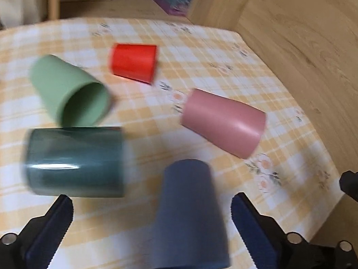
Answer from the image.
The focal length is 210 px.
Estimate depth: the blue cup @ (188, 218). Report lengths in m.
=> 0.159 meters
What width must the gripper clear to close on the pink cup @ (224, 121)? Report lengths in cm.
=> 6.3 centimeters
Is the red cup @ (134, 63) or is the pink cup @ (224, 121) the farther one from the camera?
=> The red cup
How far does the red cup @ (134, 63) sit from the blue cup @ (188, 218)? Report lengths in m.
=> 0.220 meters
